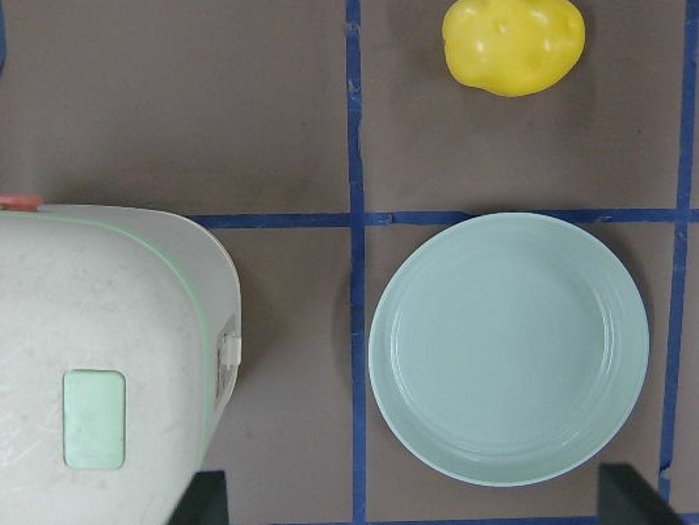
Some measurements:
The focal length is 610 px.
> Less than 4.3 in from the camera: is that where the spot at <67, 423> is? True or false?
False.
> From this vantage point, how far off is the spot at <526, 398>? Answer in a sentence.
The camera is 17.7 in from the spot at <526, 398>.
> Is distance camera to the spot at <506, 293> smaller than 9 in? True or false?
False.
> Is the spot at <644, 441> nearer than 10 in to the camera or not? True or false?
False.
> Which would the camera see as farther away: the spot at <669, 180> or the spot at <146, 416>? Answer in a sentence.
The spot at <669, 180> is deeper.
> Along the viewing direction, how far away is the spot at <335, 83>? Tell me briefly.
Around 16.7 in.
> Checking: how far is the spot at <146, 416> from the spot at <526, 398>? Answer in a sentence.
I'd say 11.3 in.
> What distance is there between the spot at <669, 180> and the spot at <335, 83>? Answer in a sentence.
That's roughly 9.9 in.
